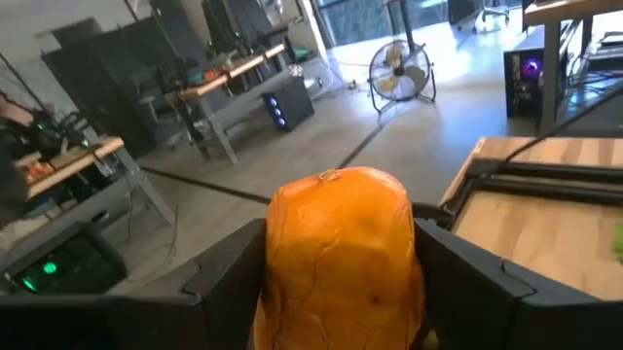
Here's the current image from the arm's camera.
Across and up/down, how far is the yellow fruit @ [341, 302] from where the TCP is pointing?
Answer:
0.1 inches to the left; 0.2 inches down
